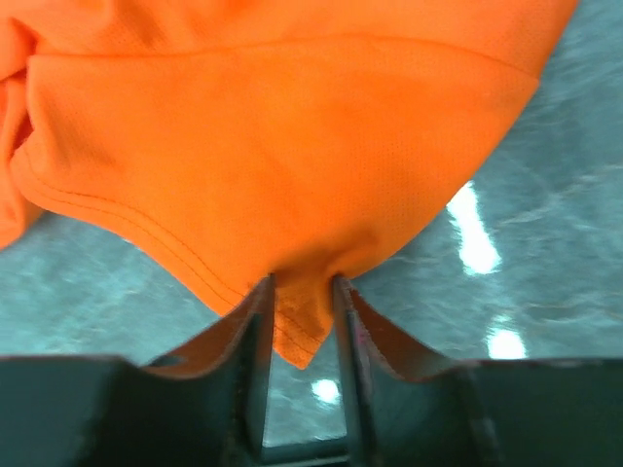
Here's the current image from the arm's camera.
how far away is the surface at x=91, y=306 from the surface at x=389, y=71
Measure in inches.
My estimate is 6.7 in.
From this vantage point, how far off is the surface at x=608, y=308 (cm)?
Maybe 13.1 cm.
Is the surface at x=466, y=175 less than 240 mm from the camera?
yep
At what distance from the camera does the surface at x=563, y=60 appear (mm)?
It's roughly 128 mm from the lens.
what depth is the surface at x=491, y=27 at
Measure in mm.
Roughly 125 mm from the viewpoint.
